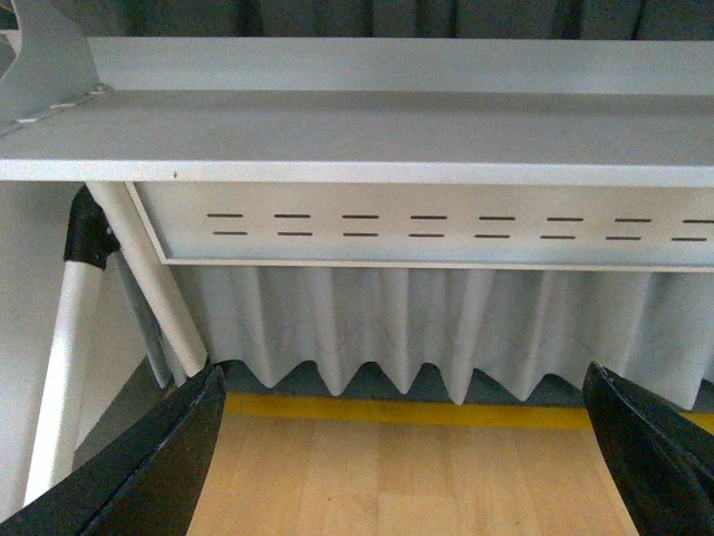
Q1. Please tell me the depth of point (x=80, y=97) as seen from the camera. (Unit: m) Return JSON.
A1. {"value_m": 0.494}

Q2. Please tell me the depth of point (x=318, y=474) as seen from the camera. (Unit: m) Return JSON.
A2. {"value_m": 0.713}

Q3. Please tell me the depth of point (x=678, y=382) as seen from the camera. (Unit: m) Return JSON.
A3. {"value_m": 0.683}

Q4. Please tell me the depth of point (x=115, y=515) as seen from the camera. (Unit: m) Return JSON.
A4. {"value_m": 0.063}

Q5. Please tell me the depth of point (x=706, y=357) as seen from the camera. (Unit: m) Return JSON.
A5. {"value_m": 0.658}

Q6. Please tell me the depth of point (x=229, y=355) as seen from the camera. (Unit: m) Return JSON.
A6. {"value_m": 0.798}

